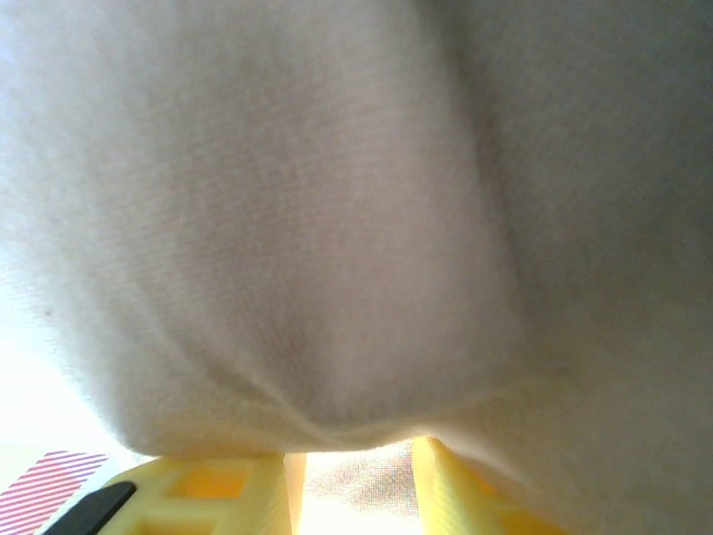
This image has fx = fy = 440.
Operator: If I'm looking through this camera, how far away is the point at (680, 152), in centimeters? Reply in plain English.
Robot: Seen from the camera, the point at (680, 152) lies at a depth of 4.7 cm.
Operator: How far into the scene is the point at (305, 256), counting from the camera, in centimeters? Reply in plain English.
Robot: From the lens, the point at (305, 256) is about 6.4 cm away.
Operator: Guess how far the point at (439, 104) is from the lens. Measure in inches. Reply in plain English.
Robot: The distance between the lens and the point at (439, 104) is 2.2 in.
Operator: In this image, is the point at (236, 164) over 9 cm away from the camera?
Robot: no
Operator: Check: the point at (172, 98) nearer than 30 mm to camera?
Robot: no
